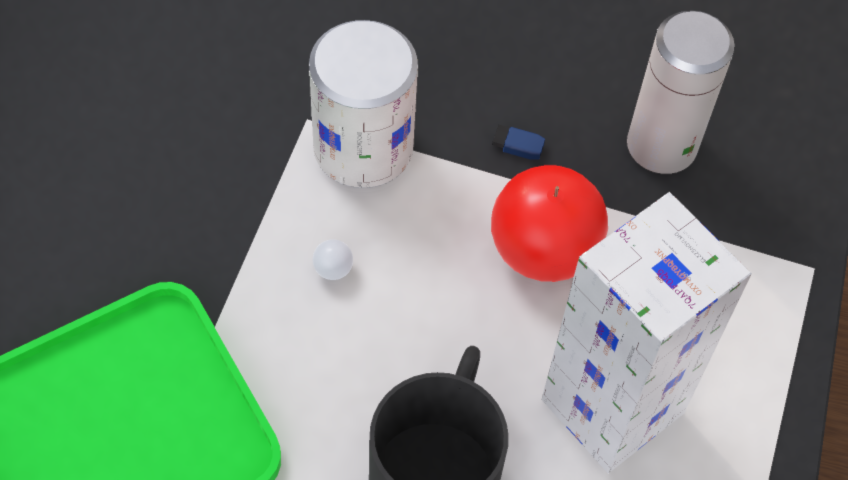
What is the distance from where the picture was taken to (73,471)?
3.165ft

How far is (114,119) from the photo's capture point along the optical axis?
1107 mm

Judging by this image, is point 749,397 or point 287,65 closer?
point 749,397

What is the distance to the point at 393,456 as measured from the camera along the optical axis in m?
0.977

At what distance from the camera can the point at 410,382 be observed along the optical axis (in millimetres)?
921

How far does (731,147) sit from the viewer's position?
1115 mm

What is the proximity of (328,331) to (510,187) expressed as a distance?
0.160m

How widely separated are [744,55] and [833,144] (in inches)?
3.97

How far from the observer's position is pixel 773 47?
1164 mm

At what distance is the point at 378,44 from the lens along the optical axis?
3.321 feet

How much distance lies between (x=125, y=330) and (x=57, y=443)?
0.298ft

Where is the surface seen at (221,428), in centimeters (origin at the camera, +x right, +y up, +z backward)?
(-13.5, -12.5, -98.3)

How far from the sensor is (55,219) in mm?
1062

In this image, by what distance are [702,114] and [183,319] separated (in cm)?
38.8

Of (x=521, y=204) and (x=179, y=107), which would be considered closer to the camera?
(x=521, y=204)

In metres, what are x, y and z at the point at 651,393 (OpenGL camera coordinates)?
(0.136, -0.092, -0.886)

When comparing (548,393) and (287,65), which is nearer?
(548,393)
